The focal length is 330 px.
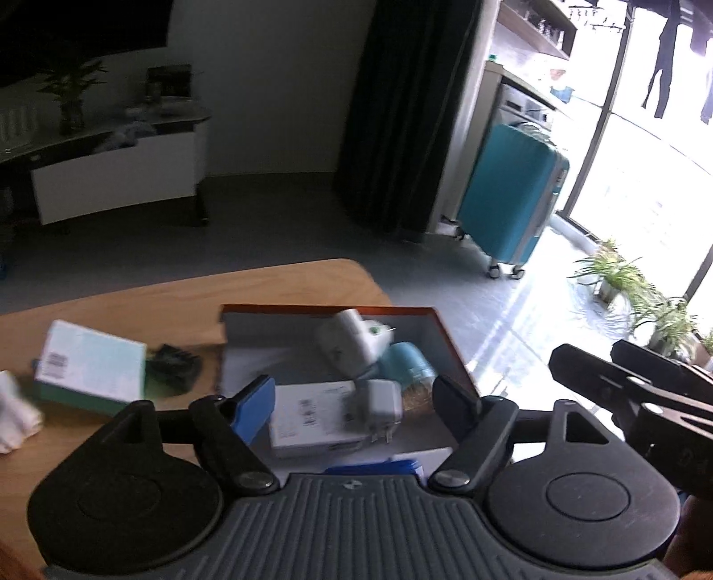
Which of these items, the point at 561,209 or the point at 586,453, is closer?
the point at 586,453

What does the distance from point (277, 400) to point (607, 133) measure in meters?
2.607

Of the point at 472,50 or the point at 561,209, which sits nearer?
the point at 472,50

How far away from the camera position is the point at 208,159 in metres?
1.289

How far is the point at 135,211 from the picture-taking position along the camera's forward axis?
1.141 meters

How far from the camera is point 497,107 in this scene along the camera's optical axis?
122.1 centimetres

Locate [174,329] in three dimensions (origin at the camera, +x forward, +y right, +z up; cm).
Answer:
(31.6, -19.2, -2.3)

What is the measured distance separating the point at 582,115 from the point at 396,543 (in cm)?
271.4

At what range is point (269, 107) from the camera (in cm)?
123.6

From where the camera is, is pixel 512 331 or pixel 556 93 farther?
pixel 556 93

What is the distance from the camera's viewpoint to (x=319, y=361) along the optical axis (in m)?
0.317

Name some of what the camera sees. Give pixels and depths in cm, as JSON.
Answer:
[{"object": "small black adapter", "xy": [171, 368], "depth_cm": 25.7}, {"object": "teal-capped jar", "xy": [407, 362], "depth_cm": 28.6}, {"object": "orange-rimmed box", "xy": [450, 343], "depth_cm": 31.4}, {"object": "flat white carton", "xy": [307, 424], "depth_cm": 24.1}, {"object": "white plug adapter", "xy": [347, 343], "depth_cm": 29.2}, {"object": "teal suitcase", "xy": [512, 201], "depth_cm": 112.6}]

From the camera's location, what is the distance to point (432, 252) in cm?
133.7

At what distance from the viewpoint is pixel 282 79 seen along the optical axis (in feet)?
3.807

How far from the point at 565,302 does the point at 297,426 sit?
1446mm

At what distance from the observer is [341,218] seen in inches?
54.81

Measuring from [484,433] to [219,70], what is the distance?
1477 mm

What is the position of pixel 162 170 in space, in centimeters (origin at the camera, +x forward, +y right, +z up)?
(84.5, -59.6, 41.9)
